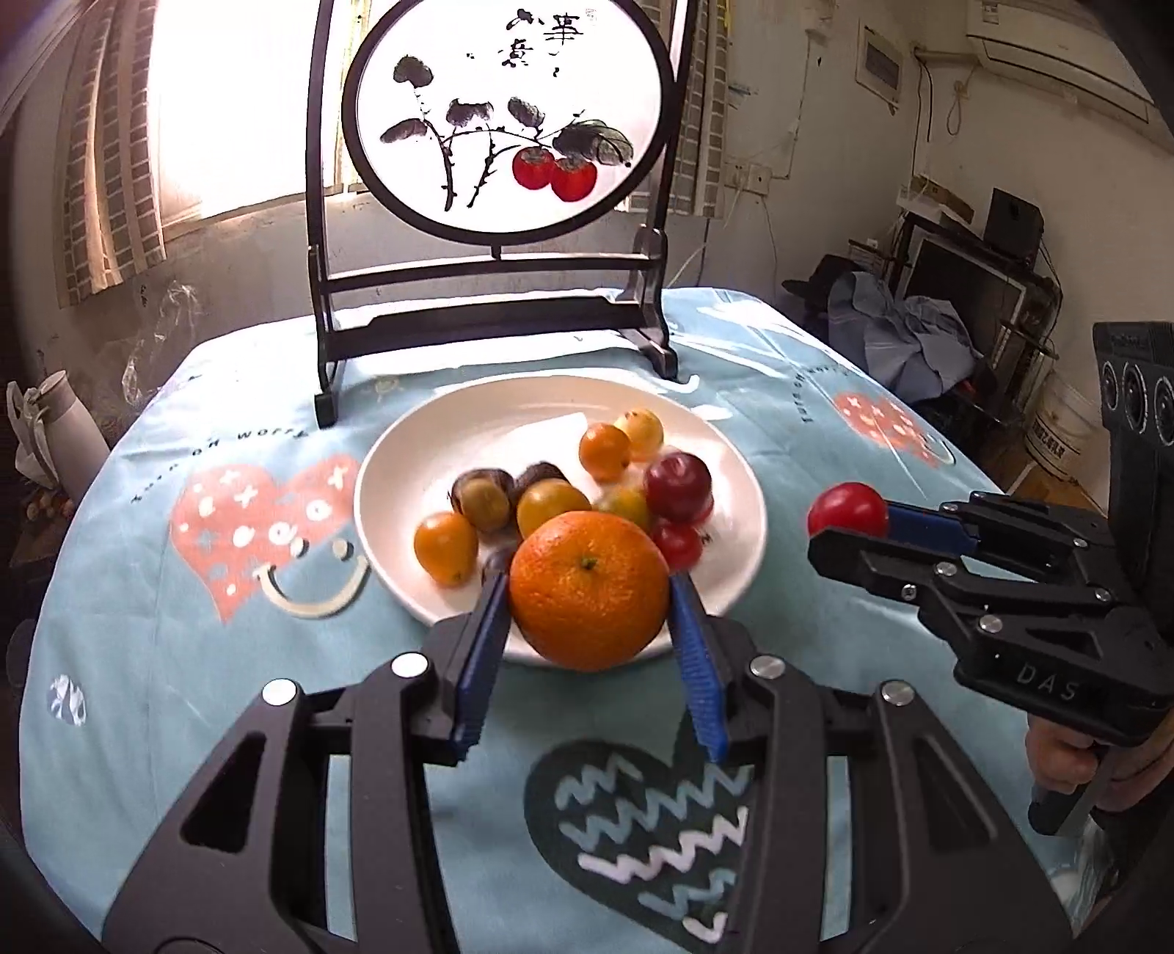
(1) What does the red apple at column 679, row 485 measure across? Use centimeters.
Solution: Maybe 3.7 centimeters.
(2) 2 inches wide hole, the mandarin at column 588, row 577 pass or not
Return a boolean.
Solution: True
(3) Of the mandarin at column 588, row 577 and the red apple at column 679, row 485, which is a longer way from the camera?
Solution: It would be the red apple.
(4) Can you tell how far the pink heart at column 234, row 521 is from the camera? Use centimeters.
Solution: Around 23.3 centimeters.
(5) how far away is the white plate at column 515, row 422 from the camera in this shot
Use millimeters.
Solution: Estimated at 354 millimeters.
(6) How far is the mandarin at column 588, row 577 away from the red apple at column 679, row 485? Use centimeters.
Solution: I get 14.2 centimeters.
